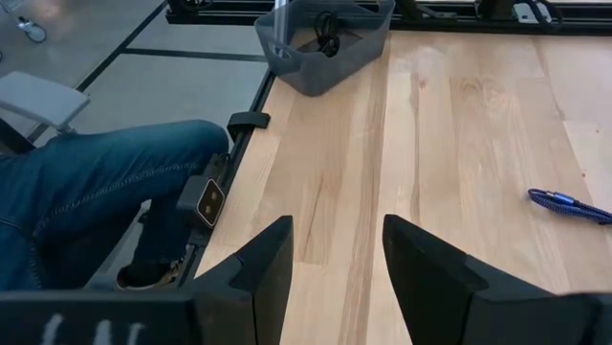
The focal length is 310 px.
In the end effector frame, what up/down move lines me up with the grey plastic bin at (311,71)?
Options: 4 cm up | 4 cm down
4 cm up
By how much should the gripper move forward to bring its tips level with the grey plastic bin?
Options: 21 cm | 7 cm | 12 cm | 37 cm
37 cm
